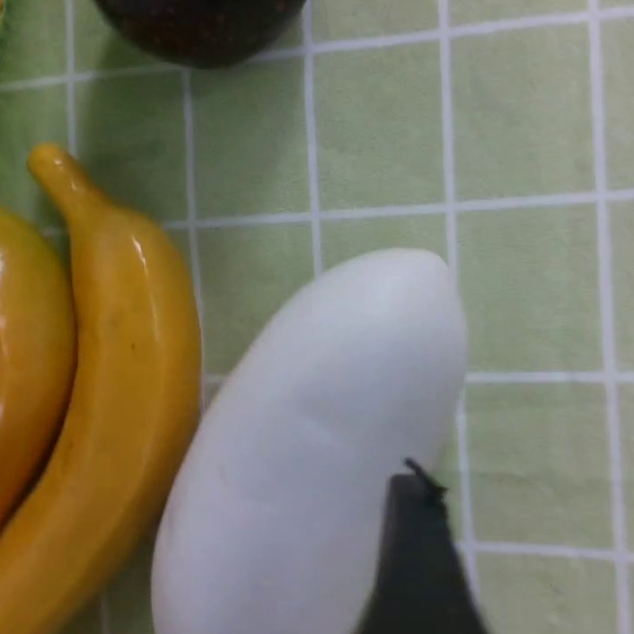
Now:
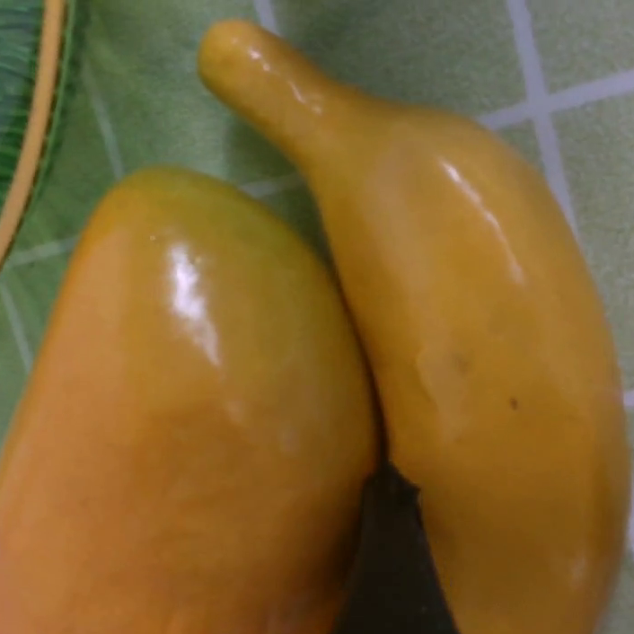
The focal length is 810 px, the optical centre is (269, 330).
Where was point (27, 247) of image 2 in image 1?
out of view
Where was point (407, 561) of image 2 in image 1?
on the gripper
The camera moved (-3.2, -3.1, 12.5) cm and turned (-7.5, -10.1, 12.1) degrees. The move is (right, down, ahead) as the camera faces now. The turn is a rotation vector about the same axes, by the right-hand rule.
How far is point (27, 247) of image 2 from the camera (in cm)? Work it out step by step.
In image 1: out of view, so can't triangulate
Estimated depth ~ 18.3 cm
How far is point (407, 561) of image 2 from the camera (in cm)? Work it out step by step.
In image 1: it moves with the camera, so can't triangulate
Estimated depth ~ 9.0 cm
